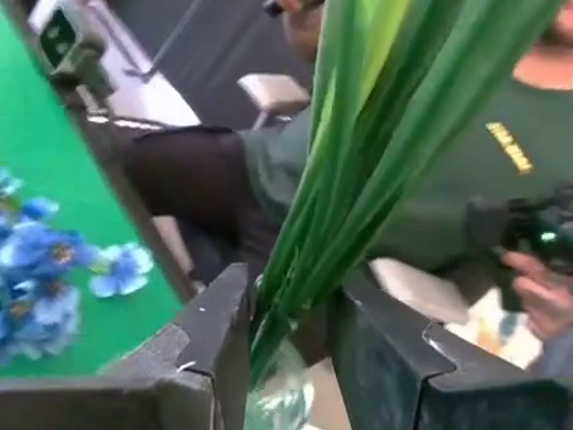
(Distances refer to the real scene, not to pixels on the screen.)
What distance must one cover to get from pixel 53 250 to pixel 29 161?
0.119 metres

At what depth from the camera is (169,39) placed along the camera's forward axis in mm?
2499

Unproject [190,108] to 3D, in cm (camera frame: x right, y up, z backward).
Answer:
(-54.5, 60.1, -249.9)

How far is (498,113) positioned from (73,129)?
1.851 feet

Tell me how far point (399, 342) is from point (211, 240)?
2.462ft

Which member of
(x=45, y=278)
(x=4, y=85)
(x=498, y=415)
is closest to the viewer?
(x=498, y=415)

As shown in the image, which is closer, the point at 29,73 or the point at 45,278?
the point at 45,278

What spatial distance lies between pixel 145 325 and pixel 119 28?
9.348ft

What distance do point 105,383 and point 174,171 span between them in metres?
0.749

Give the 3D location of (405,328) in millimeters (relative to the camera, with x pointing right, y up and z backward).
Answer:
(19, -18, -74)

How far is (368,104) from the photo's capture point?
0.083 meters

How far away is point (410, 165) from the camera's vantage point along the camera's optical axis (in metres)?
0.081

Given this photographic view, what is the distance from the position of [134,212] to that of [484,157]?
1.727 feet

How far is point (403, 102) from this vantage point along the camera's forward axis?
83 mm

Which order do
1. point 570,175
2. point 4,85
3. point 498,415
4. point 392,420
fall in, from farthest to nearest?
point 570,175, point 4,85, point 392,420, point 498,415

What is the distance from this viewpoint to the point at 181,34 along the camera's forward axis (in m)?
2.462

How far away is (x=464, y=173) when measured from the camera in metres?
0.676

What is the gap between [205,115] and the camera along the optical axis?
2443mm

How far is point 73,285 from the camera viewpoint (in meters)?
0.238

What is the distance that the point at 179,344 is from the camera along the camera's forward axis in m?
0.065

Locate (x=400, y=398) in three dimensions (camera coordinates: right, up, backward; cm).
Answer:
(1.6, -2.7, -6.8)

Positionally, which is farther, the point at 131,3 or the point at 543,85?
the point at 131,3

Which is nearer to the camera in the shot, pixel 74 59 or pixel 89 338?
pixel 89 338
